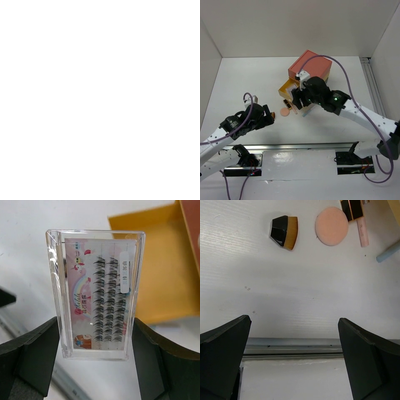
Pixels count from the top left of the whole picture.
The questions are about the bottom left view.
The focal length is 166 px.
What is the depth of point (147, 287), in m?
0.303
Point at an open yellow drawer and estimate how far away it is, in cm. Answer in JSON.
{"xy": [165, 275], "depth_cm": 30.0}
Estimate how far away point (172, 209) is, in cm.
27.6
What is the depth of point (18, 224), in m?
0.434
